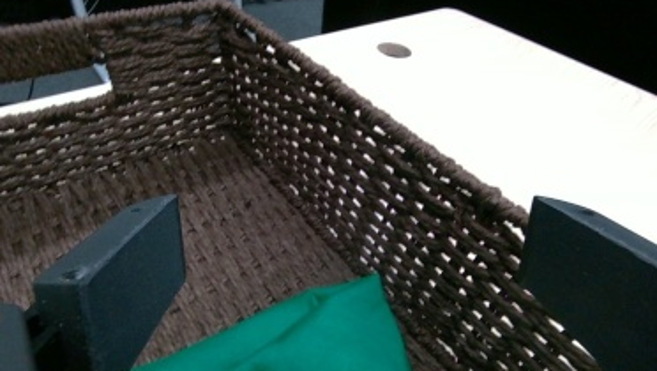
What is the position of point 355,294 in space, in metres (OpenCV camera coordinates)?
(0.014, 0.057, 0.203)

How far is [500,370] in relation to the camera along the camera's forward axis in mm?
199

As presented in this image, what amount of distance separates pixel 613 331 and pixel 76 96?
465 millimetres

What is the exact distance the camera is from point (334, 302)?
19.4cm

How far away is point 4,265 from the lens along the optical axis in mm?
229

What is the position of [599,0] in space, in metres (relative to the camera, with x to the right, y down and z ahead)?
(0.581, -0.397, 0.833)

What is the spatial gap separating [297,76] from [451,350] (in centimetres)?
18.8

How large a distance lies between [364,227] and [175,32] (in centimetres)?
18.7

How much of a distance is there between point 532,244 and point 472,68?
49.6cm

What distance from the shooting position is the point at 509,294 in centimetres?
17.3

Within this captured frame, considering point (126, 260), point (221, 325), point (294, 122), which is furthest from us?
point (294, 122)

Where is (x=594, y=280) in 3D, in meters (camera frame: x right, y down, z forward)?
(0.054, 0.019, 0.078)

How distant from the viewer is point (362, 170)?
22.2 centimetres

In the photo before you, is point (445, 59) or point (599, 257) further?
point (445, 59)

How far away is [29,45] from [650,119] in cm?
64.1

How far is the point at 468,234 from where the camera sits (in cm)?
17.8

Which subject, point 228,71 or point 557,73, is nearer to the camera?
point 228,71

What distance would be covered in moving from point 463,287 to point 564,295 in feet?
0.360

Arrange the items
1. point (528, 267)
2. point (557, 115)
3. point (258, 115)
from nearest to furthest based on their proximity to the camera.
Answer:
point (528, 267) < point (258, 115) < point (557, 115)

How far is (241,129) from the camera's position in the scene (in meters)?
0.331

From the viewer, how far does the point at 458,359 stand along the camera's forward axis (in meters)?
0.226

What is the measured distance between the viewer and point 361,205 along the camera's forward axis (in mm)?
235

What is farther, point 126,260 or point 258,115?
point 258,115
